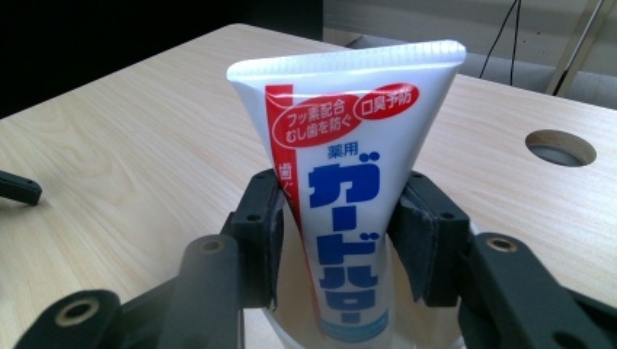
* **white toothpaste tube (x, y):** (349, 189)
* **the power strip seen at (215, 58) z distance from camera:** not found
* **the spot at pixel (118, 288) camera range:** 213mm
